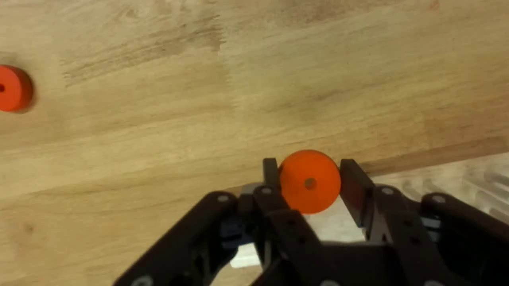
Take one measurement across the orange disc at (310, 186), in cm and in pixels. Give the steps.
Real size ≈ 3.6 cm
Endpoints: (305, 150), (315, 213)
Size in pixels = sqrt((315 - 305)^2 + (213 - 150)^2) = 64 px
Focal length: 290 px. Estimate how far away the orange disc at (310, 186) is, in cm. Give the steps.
Depth = focal length * real size / size in pixels = 290 * 3.6 / 64 = 16.3 cm
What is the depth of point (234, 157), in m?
0.23
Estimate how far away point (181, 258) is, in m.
0.09
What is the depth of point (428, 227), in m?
0.12
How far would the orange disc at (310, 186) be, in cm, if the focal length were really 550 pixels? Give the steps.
Depth = focal length * real size / size in pixels = 550 * 3.6 / 64 = 30.9 cm
